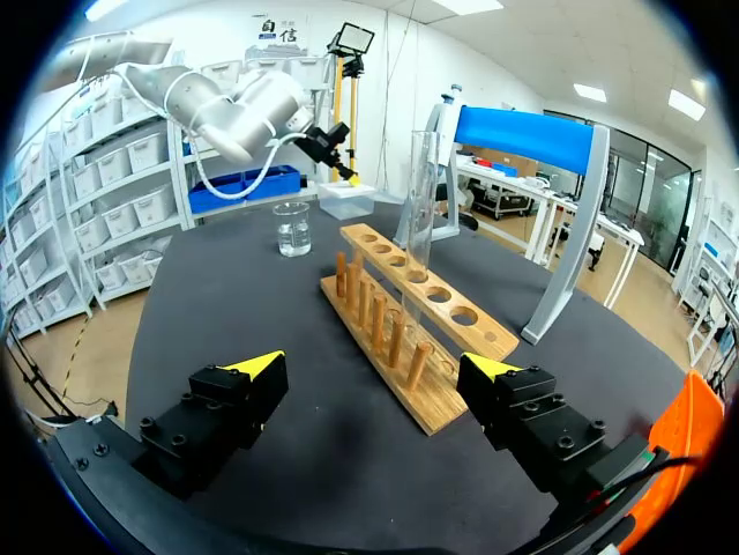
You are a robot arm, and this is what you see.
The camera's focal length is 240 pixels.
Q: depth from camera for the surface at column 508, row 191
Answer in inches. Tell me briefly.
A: Measured from the camera, the surface at column 508, row 191 is 112.8 inches away.
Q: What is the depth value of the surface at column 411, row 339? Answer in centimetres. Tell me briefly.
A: The distance from the camera to the surface at column 411, row 339 is 24.0 centimetres.
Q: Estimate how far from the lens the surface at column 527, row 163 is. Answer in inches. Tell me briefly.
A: The distance from the camera to the surface at column 527, row 163 is 105.2 inches.
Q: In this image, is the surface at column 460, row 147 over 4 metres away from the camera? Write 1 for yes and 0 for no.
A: 0
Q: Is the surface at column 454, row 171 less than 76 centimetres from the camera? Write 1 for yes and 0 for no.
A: 1
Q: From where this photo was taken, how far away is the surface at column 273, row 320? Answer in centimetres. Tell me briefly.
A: The camera is separated from the surface at column 273, row 320 by 27.9 centimetres.
